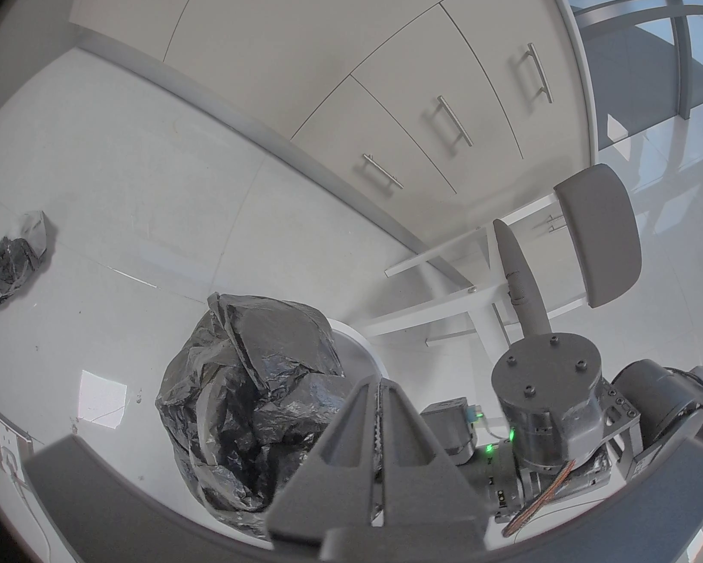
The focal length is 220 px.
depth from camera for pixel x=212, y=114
0.442 m
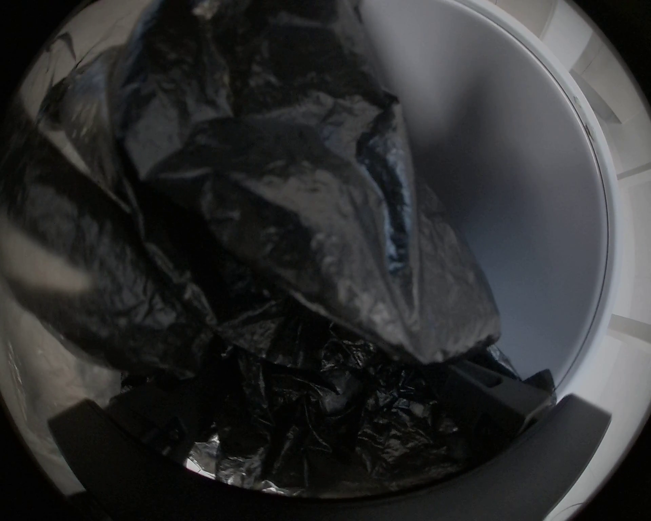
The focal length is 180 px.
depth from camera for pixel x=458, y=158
0.197 m
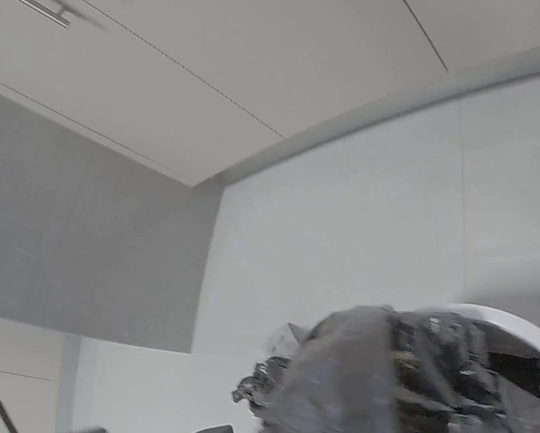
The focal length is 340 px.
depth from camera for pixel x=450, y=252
0.470 m
